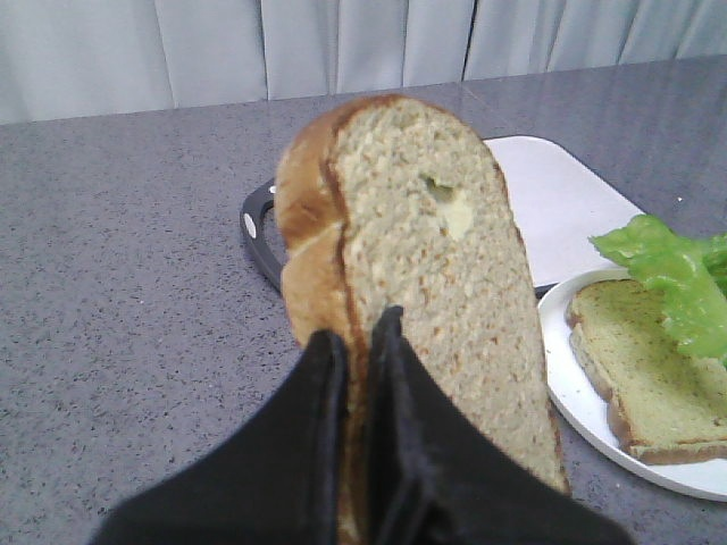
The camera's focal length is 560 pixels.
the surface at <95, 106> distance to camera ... 66.2 centimeters
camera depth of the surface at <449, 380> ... 14.3 centimeters
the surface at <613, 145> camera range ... 64.5 centimeters
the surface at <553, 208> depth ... 52.3 centimeters
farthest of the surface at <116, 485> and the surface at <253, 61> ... the surface at <253, 61>
